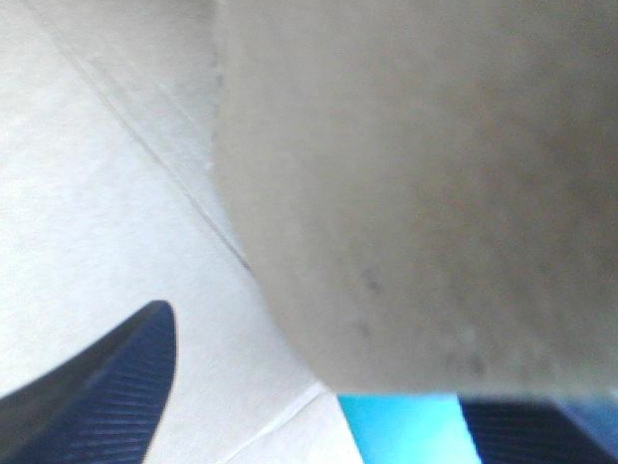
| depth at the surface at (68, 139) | 23 cm |
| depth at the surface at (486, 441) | 11 cm |
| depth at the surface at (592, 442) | 7 cm |
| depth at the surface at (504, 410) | 10 cm |
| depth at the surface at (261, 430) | 21 cm |
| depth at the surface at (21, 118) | 24 cm |
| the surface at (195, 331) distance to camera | 22 cm |
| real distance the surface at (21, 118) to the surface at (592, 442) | 26 cm |
